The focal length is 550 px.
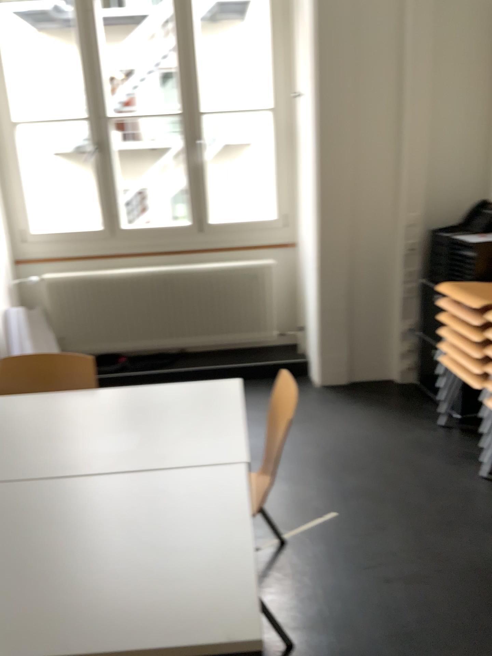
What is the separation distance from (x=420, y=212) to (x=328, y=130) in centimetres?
79

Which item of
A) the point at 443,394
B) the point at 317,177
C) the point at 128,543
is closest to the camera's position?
the point at 128,543

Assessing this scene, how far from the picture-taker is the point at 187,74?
367 centimetres

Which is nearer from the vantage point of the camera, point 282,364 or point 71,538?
point 71,538

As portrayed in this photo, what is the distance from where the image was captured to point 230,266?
395 centimetres

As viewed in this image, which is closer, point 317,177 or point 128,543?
point 128,543

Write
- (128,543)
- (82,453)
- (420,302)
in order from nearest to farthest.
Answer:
(128,543), (82,453), (420,302)

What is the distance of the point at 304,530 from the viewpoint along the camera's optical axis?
2.38 m

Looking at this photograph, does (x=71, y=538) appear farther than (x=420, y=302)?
No

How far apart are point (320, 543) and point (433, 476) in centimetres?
75

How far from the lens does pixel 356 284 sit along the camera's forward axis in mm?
3643

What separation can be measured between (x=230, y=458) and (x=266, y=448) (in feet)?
1.40

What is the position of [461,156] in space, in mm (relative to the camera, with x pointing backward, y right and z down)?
(-3420, 1341, -1019)

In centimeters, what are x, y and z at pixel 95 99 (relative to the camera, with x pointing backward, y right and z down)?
(-365, -99, -146)

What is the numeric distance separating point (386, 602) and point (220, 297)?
8.02ft

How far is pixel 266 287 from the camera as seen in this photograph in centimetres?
404

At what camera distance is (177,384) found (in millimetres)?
2139

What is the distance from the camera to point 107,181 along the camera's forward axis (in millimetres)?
3775

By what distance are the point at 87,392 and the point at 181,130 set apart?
2249 mm

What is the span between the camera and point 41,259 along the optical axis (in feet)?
12.8

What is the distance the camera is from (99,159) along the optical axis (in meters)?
3.73

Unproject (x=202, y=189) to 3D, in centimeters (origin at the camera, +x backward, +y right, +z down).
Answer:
(-388, -30, -92)

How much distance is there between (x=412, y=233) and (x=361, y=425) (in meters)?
1.28
